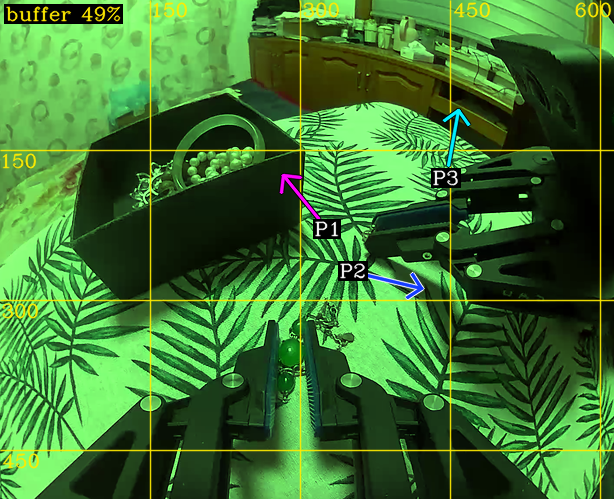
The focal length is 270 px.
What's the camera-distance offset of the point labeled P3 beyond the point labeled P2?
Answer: 77 centimetres.
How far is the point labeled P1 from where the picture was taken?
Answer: 14 centimetres.
